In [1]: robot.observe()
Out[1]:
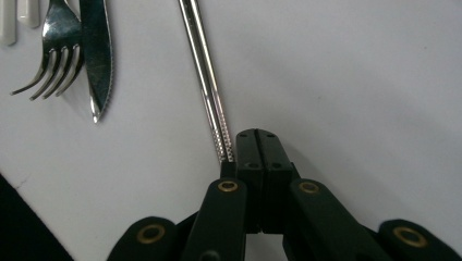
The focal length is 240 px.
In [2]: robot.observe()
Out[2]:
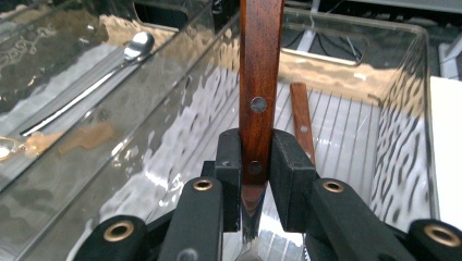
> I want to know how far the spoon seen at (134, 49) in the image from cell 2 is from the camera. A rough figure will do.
Depth: 30 cm.
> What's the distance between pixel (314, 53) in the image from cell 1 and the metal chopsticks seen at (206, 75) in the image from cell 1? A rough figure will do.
Close to 6 cm.
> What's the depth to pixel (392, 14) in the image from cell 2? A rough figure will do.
The camera is 154 cm from pixel (392, 14) in the image from cell 2.
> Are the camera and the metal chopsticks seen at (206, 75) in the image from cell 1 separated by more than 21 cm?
No
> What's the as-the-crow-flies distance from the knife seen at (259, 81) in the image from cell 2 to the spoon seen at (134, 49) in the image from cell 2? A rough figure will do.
About 27 cm.
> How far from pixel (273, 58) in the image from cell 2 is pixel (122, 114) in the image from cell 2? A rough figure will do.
Just about 14 cm.
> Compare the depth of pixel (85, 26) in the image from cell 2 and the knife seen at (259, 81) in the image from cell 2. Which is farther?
Pixel (85, 26) in the image from cell 2 is further away.
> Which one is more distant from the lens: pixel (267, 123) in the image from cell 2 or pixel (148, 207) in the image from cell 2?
Pixel (148, 207) in the image from cell 2 is further away.
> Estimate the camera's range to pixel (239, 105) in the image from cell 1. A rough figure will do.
Its depth is about 12 cm.
